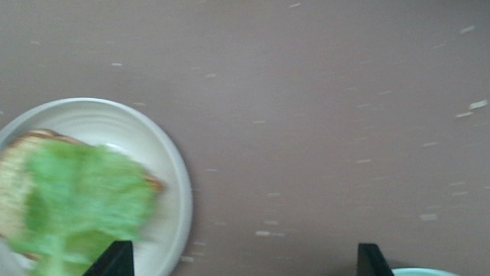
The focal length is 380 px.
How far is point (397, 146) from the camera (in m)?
0.375
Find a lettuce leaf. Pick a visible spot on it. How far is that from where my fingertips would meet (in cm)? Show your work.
Where the fingertips would meet: at (249, 252), depth ≈ 16.4 cm
Lettuce leaf: at (90, 200), depth ≈ 34.5 cm
Forward = object depth - fingertip depth = 34.5 - 16.4 = 18.1 cm
Right of the fingertips ≈ -15.6 cm
Down from the fingertips ≈ 2.0 cm
Distance = sqrt(forward^2 + right^2 + down^2) = sqrt(18.1^2 + (-15.6)^2 + 2.0^2) = 24.0 cm
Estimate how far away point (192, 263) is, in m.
0.362
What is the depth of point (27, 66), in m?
0.382
